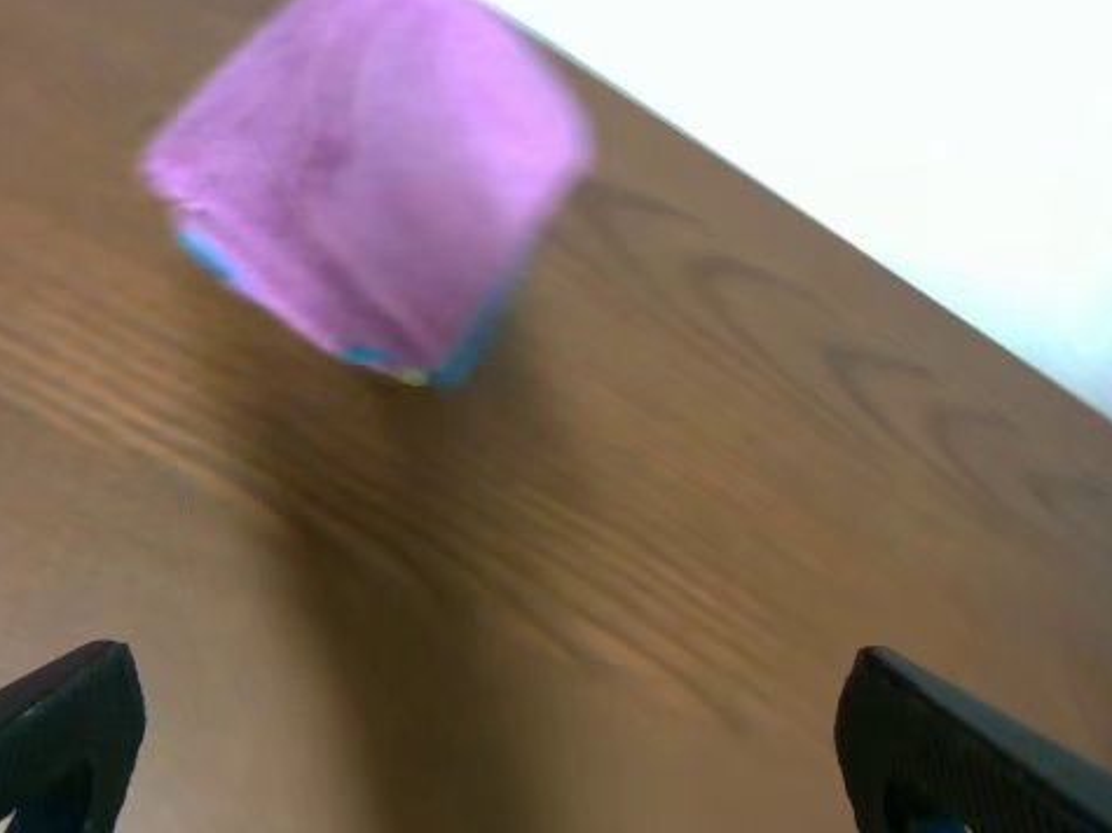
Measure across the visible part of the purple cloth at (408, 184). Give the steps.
Physical size ~ 12.4 cm
Edge pixels: (241, 48), (514, 271)
Size in the image = sqrt((514 - 241)**2 + (271 - 48)**2) = 353 px
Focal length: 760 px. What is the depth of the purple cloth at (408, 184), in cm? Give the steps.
Distance from the camera = focal length * physical size / size in the image = 760 * 12.4 / 353 = 26.7 cm
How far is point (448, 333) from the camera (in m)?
0.276
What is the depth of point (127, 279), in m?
0.330
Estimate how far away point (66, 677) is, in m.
0.081
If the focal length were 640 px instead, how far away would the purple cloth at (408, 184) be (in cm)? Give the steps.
Distance from the camera = focal length * physical size / size in the image = 640 * 12.4 / 353 = 22.5 cm
